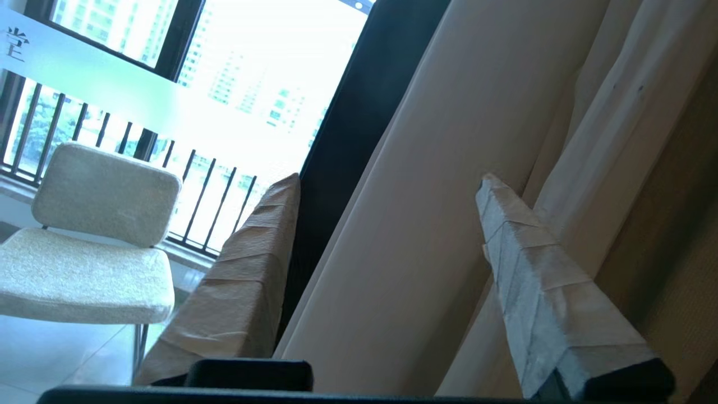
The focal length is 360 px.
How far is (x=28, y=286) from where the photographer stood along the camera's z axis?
1.21 meters

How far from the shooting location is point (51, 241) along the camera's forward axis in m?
1.49

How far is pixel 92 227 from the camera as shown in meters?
1.64

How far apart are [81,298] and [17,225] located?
119.1 centimetres

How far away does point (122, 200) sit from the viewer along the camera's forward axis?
5.502 feet

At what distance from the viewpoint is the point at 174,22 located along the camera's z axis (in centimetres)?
195.1

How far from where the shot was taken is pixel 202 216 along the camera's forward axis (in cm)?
212.8

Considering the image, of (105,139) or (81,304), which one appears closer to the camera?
(81,304)

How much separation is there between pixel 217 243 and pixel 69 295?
0.92 metres

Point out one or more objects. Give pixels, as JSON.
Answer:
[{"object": "curtains", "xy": [426, 224]}]

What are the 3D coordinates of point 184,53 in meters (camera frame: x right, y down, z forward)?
(-0.983, -0.849, 1.987)

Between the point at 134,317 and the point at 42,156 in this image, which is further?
the point at 42,156

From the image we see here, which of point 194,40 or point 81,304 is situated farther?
point 194,40

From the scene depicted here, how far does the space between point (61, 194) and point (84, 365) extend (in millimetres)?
728

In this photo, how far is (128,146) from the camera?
6.791ft

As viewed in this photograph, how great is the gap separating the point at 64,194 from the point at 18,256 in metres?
0.35

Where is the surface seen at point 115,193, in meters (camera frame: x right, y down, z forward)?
(-1.135, -0.065, 1.659)

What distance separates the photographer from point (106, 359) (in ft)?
5.08
